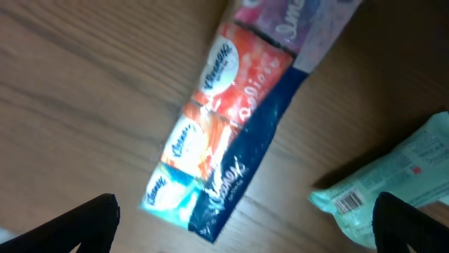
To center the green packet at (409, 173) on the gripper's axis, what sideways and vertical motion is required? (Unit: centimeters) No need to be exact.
14 cm to the right, 4 cm down
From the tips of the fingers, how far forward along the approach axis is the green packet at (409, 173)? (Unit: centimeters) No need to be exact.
about 7 cm
